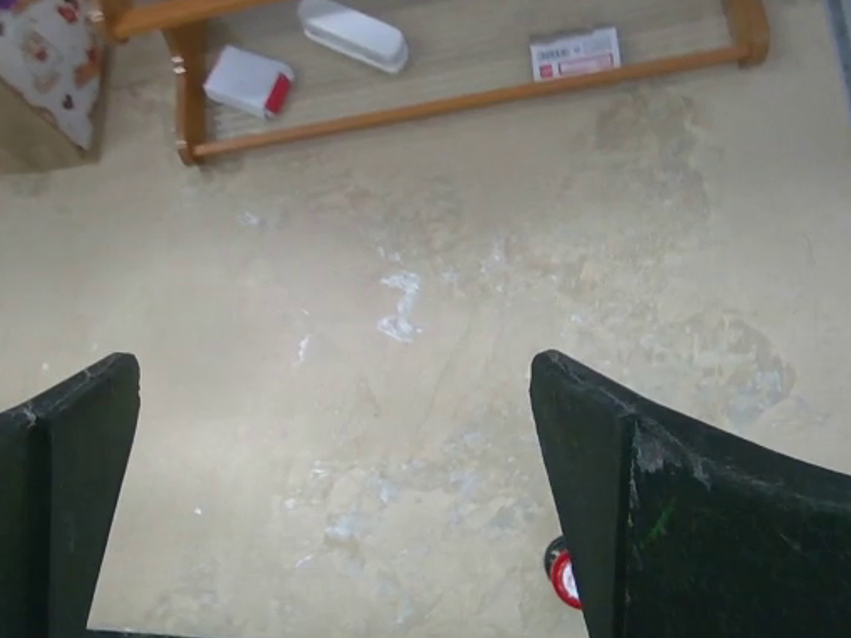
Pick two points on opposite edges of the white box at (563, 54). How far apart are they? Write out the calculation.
Actual span ≈ 6.8 cm
Endpoints: (532, 60), (618, 46)
Span in the image = sqrt((618 - 532)^2 + (60 - 46)^2) = 87 px
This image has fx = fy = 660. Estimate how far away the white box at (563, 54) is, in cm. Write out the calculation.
Distance = focal length * actual span / span in the image = 660 * 6.8 / 87 = 51.6 cm
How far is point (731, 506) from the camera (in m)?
0.07
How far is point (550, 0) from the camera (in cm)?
57.8
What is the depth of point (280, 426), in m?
0.55
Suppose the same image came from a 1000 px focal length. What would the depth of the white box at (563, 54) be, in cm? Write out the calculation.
Distance = focal length * actual span / span in the image = 1000 * 6.8 / 87 = 78.2 cm
